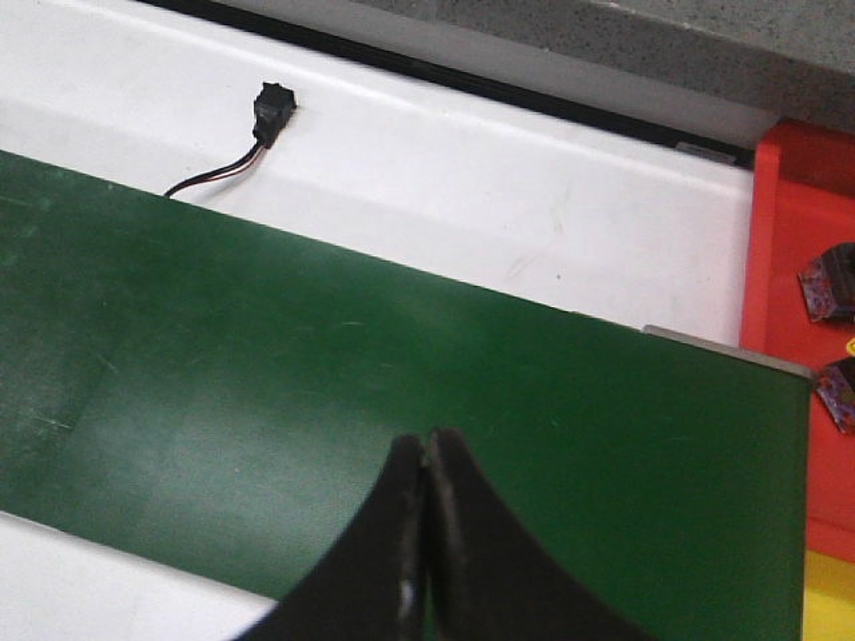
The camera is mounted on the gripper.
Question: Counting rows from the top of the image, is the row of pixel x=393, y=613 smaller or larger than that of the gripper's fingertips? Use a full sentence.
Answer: The row number is larger for pixel x=393, y=613.

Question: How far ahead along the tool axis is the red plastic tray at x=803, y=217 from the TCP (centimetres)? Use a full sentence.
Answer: Projected onto the approach axis, the distance from the fingertips to the red plastic tray at x=803, y=217 comes to 29.8 centimetres.

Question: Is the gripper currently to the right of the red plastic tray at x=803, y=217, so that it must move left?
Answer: No.

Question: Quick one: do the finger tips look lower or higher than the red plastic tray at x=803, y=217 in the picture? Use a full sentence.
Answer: In the picture, the finger tips appear lower than the red plastic tray at x=803, y=217.

